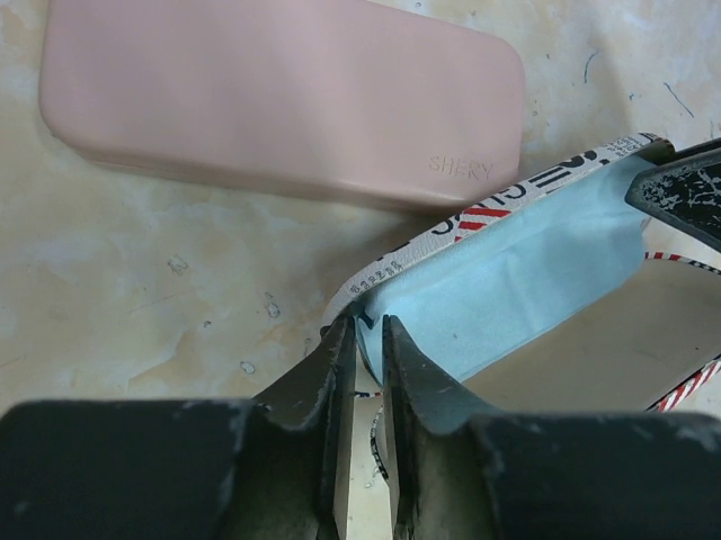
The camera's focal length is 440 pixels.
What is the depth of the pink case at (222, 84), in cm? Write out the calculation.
Actual span ≈ 16.1 cm
Edge pixels: (42, 61), (521, 123)
Apparent span = sqrt((521 - 42)^2 + (123 - 61)^2) = 483 px
Depth = focal length * actual span / apparent span = 440 * 16.1 / 483 = 14.7 cm
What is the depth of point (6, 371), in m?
0.152
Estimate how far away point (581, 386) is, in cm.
17.3
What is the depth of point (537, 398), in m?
0.174
